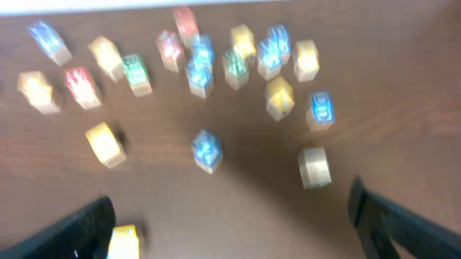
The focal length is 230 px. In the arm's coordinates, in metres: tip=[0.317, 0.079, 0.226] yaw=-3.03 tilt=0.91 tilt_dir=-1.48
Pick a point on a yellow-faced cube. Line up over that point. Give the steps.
Yellow-faced cube: at (106, 146)
Where the gripper would land: (224, 238)
Offset right in the picture ≈ -0.165 m
Offset up in the picture ≈ 0.113 m
Picture right, in the arm's axes = (cos(yaw), sin(yaw)) = (cos(-3.03), sin(-3.03)) = (-0.994, -0.111)
Picture up, in the arm's axes = (-sin(yaw), cos(yaw)) = (0.111, -0.994)
Move = offset right × picture right + offset up × picture up = -0.165 × (-0.994, -0.111) + 0.113 × (0.111, -0.994) = (0.177, -0.094) m
New position = tip + move = (0.317, 0.079) + (0.177, -0.094) = (0.494, -0.015) m
Distance to move = √(0.177² + (-0.094)²) = 0.200 m
Lined up before the move (within 0.02 m)? 0.200 ≥ 0.02, so no
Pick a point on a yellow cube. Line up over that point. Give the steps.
Yellow cube: at (306, 58)
Where the gripper would land: (224, 238)
Offset right in the picture ≈ 0.136 m
Offset up in the picture ≈ 0.280 m
Picture right, in the arm's axes = (cos(yaw), sin(yaw)) = (cos(-3.03), sin(-3.03)) = (-0.994, -0.111)
Picture up, in the arm's axes = (-sin(yaw), cos(yaw)) = (0.111, -0.994)
Move = offset right × picture right + offset up × picture up = 0.136 × (-0.994, -0.111) + 0.280 × (0.111, -0.994) = (-0.104, -0.293) m
New position = tip + move = (0.317, 0.079) + (-0.104, -0.293) = (0.213, -0.214) m
Distance to move = √((-0.104)² + (-0.293)²) = 0.311 m
Lined up before the move (within 0.02 m)? 0.311 ≥ 0.02, so no
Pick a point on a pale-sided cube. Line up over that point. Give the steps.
Pale-sided cube: at (207, 150)
Where the gripper would land: (224, 238)
Offset right in the picture ≈ -0.025 m
Offset up in the picture ≈ 0.109 m
Picture right, in the arm's axes = (cos(yaw), sin(yaw)) = (cos(-3.03), sin(-3.03)) = (-0.994, -0.111)
Picture up, in the arm's axes = (-sin(yaw), cos(yaw)) = (0.111, -0.994)
Move = offset right × picture right + offset up × picture up = -0.025 × (-0.994, -0.111) + 0.109 × (0.111, -0.994) = (0.037, -0.106) m
New position = tip + move = (0.317, 0.079) + (0.037, -0.106) = (0.354, -0.027) m
Distance to move = √(0.037² + (-0.106)²) = 0.112 m
Lined up before the move (within 0.02 m)? 0.112 ≥ 0.02, so no
